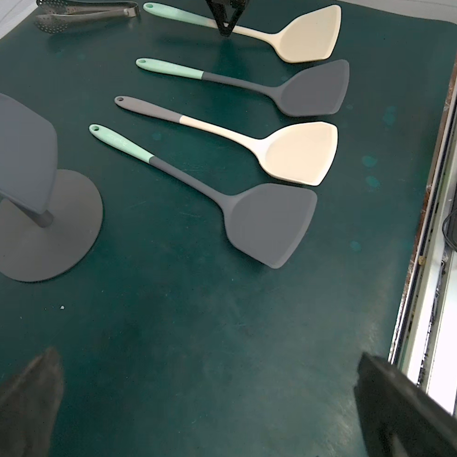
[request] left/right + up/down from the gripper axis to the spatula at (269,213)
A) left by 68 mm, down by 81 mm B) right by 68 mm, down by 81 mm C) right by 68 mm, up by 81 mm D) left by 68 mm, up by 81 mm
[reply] B
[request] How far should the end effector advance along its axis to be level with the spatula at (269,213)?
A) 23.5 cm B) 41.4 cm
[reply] A
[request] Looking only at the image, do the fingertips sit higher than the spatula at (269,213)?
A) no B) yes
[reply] A
